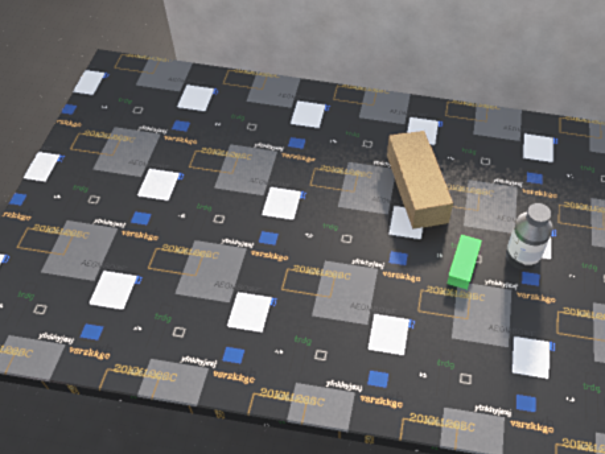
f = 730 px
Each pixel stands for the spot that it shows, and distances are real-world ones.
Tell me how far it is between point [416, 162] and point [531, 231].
~20.7 cm
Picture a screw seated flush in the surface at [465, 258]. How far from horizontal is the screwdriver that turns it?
~90°
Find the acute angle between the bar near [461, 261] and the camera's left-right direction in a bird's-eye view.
~69°
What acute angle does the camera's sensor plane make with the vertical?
~54°
